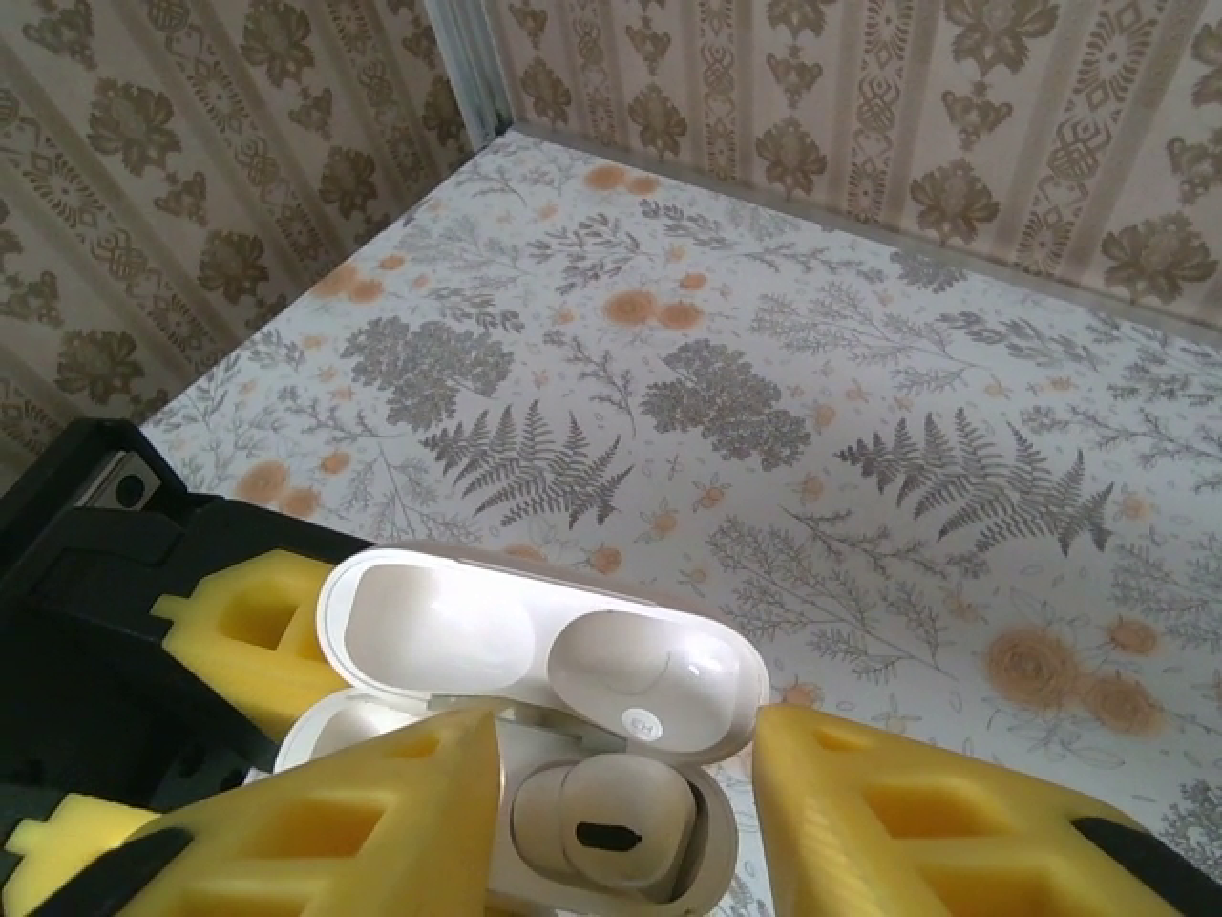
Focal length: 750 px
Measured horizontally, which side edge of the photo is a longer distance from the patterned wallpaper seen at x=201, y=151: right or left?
right
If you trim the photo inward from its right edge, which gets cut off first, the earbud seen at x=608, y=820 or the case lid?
the earbud
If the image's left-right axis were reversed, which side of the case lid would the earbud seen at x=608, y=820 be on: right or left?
left
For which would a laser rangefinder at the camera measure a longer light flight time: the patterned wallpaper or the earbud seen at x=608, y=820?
the patterned wallpaper
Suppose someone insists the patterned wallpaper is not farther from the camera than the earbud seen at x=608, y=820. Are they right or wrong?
wrong
